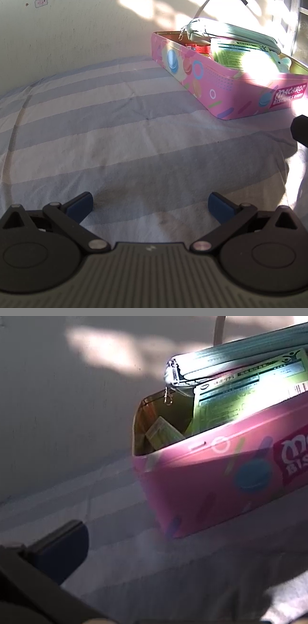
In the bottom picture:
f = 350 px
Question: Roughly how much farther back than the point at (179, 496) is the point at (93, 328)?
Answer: Along the viewing axis, the point at (93, 328) lies beyond the point at (179, 496) by 275 mm.

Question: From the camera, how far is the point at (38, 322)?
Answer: From where the picture was taken, the point at (38, 322) is about 525 mm away.

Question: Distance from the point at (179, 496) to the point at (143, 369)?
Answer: The straight-line distance between the point at (143, 369) and the point at (179, 496) is 353 mm.

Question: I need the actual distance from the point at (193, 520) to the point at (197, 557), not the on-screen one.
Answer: The real-world distance between the point at (193, 520) and the point at (197, 557) is approximately 33 mm.

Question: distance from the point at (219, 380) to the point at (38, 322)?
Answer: The real-world distance between the point at (219, 380) and the point at (38, 322) is approximately 343 mm.

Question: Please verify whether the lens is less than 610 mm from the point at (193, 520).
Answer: Yes

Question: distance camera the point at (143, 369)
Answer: The camera sees the point at (143, 369) at a depth of 557 mm.

